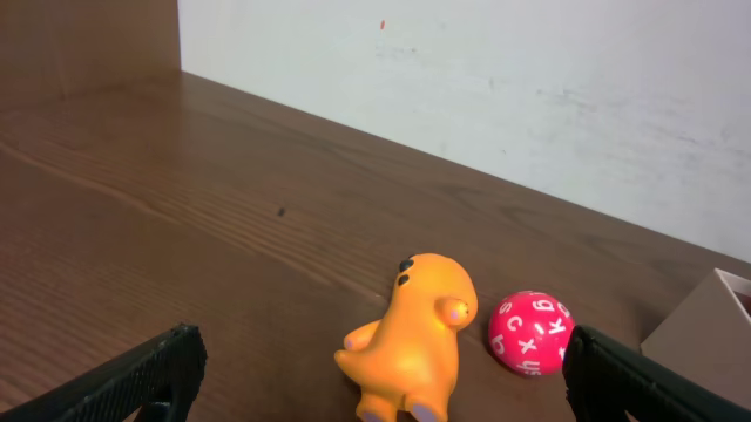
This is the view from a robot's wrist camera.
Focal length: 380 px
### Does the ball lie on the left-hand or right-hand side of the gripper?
Right

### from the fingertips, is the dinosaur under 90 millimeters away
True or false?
False

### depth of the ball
About 280 millimeters

